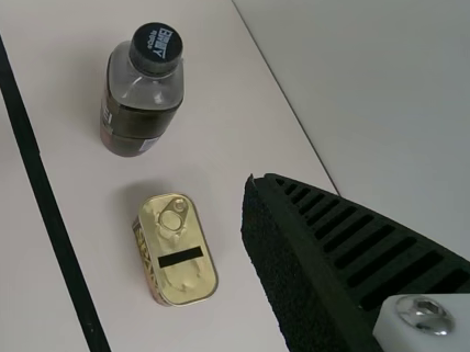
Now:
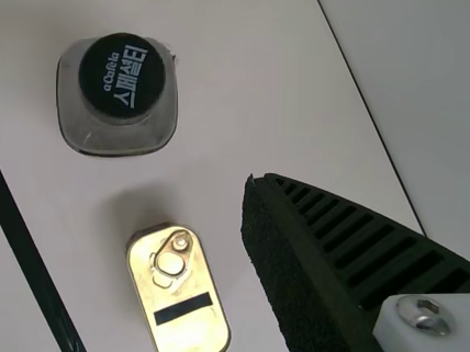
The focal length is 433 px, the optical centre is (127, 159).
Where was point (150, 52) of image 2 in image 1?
[174, 33]
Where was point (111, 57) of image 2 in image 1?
[152, 32]
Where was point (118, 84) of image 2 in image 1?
[155, 46]
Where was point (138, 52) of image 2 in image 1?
[168, 32]
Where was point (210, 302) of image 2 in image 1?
[201, 254]
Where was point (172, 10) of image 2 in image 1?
hidden
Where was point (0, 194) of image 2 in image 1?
[38, 175]
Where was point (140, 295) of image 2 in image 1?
[147, 243]
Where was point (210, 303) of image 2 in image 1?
[201, 254]
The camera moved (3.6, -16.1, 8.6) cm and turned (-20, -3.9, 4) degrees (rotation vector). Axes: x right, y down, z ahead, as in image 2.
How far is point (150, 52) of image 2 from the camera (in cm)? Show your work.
Same point in image 1: (174, 33)
Lens distortion: small
With the camera's turn undone = (174, 33) rotated by (20, 3.9, -4) degrees = (200, -166)
Shift in y = -166 - 52 = -218 px
Pixels from centre = -166 - 159 = -325 px
Depth = (focal length × move down - pixels from centre × move ahead) / shift = (433 × (-16.1) - (-325) × 8.6) / (-218) = (-6971.3 - (-2795)) / (-218) = -4176.3 / (-218) = 19.2 cm
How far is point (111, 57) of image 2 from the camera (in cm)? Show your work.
Same point in image 1: (152, 32)
Lens distortion: small
With the camera's turn undone = (152, 32) rotated by (20, 3.9, -4) degrees = (173, -164)
Shift in y = -164 - 57 = -221 px
Pixels from centre = -164 - 159 = -323 px
Depth = (focal length × move down - pixels from centre × move ahead) / shift = (433 × (-16.1) - (-323) × 8.6) / (-221) = (-6971.3 - (-2777.8)) / (-221) = -4193.5 / (-221) = 19.0 cm
